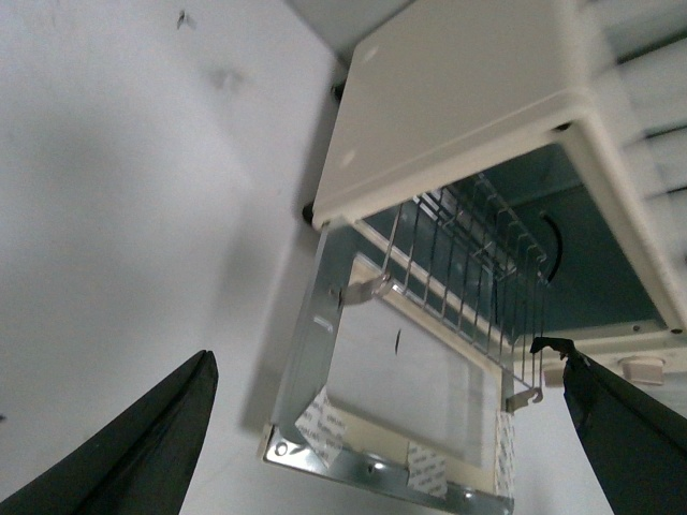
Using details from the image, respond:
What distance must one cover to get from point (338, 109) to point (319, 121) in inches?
1.35

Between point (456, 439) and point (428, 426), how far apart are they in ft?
0.146

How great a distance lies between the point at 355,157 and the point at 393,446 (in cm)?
20.5

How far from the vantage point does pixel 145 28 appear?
0.275 metres

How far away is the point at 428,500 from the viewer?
0.293m

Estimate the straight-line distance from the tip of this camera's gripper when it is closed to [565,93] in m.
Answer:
0.170

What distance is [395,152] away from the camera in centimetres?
27.4

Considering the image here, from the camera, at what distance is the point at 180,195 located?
10.47 inches

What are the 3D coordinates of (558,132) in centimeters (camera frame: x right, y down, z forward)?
(10.2, -6.2, 20.2)

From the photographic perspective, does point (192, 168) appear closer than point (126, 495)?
No

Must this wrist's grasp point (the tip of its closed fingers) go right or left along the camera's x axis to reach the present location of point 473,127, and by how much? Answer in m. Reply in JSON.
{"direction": "right", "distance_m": 0.062}

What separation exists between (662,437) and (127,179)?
25.9 cm

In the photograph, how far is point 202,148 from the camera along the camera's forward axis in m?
0.285

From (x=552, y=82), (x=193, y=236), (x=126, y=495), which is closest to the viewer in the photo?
(x=126, y=495)

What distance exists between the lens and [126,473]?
0.067 meters

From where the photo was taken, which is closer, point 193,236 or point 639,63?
point 193,236

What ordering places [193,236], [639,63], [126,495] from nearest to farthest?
[126,495] < [193,236] < [639,63]

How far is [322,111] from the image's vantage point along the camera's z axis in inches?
15.02

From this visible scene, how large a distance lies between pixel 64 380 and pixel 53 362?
10 millimetres

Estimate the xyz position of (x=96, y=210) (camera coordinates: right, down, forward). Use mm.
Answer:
(-132, -28, 228)

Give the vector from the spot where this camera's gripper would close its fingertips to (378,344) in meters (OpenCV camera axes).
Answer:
(0.020, 0.046, 0.256)

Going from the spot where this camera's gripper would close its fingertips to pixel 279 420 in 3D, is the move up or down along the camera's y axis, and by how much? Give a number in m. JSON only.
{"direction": "down", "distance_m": 0.061}

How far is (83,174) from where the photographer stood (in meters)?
0.227

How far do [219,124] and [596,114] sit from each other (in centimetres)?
23.0

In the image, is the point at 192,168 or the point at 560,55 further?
the point at 192,168

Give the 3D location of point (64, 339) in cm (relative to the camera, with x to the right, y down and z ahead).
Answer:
(-13.3, 3.6, 20.3)

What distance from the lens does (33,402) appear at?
189 mm
